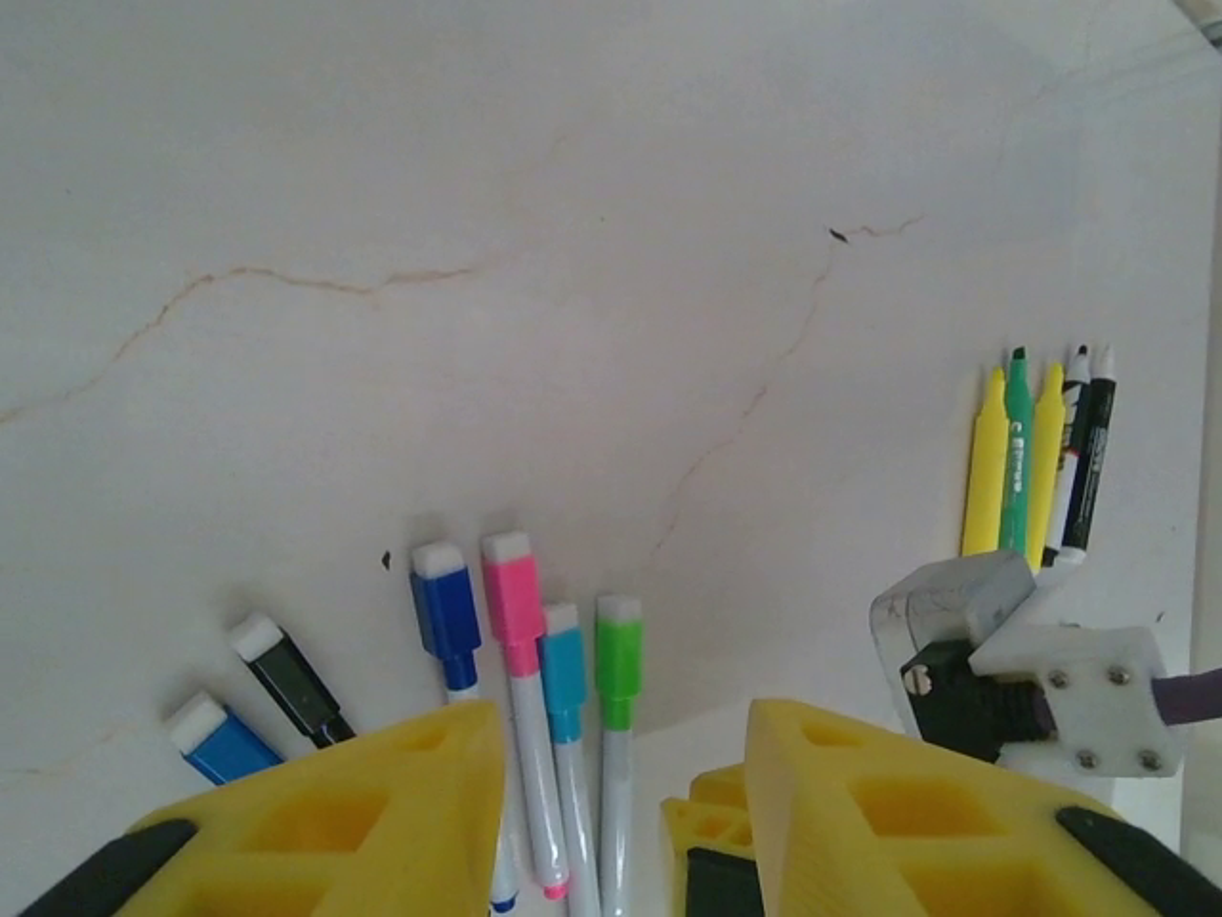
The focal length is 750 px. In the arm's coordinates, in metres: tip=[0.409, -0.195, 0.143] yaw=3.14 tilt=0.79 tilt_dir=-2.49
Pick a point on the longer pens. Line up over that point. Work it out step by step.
Longer pens: pixel (1041, 459)
Spot straight below the gripper: (325, 597)
Error right in the image ≈ 0.366 m
Error up in the image ≈ 0.028 m
Image right, in the arm's axes = (cos(yaw), sin(yaw)) = (cos(3.14), sin(3.14)) = (-1.000, 0.002)
Image up, in the arm's axes = (-sin(yaw), cos(yaw)) = (-0.002, -1.000)
Move = error right × image right + error up × image up = 0.366 × (-1.000, 0.002) + 0.028 × (-0.002, -1.000) = (-0.366, -0.027) m
New position = tip + move = (0.409, -0.195) + (-0.366, -0.027) = (0.043, -0.222) m
Length of the move = √((-0.366)² + (-0.027)²) = 0.367 m
Already lined up (within 0.02 m)? 0.367 ≥ 0.02, so no
